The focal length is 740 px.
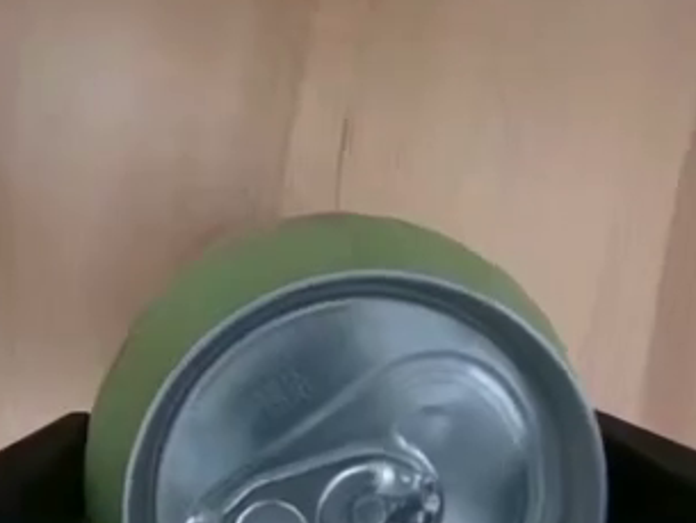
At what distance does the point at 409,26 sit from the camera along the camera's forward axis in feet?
0.665

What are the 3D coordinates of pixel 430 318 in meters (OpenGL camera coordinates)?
(0.009, -0.007, -0.084)

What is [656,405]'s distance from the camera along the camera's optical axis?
222 millimetres

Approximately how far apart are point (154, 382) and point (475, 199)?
0.470 feet

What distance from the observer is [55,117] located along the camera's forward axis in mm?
186

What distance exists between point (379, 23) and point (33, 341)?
124 mm

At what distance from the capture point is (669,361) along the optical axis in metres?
0.222

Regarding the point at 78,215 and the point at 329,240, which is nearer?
the point at 329,240

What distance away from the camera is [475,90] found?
20.7cm

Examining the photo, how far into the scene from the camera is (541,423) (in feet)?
0.288

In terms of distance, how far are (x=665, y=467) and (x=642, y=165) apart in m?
0.148

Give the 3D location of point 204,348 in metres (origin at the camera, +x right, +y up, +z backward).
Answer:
(-0.016, -0.009, -0.079)

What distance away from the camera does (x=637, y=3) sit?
0.705ft

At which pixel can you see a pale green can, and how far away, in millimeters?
(345, 478), 83 millimeters

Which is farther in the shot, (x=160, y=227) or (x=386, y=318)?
(x=160, y=227)

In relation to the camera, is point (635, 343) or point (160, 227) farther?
point (635, 343)

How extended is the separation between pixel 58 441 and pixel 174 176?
0.373ft

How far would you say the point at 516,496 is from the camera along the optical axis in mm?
88
